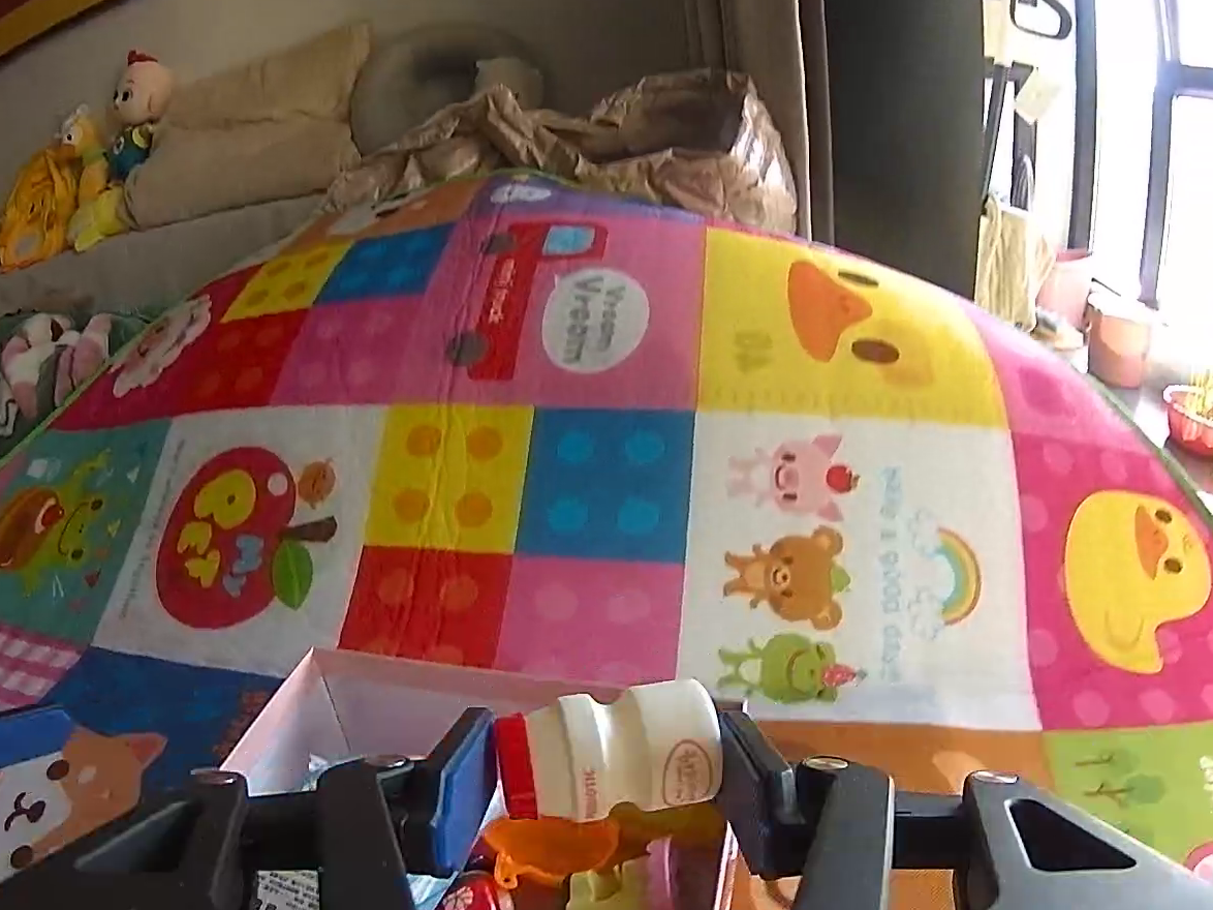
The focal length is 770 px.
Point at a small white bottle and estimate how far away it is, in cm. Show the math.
Pixel: (578, 756)
Endpoints: (499, 769), (720, 738)
Span in the image = sqrt((720 - 499)**2 + (769 - 738)**2) = 223 px
True span ~ 3.6 cm
Distance = focal length * true span / span in the image = 770 * 3.6 / 223 = 12.4 cm
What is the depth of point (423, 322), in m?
0.523
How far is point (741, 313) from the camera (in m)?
0.491
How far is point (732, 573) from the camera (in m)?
0.430
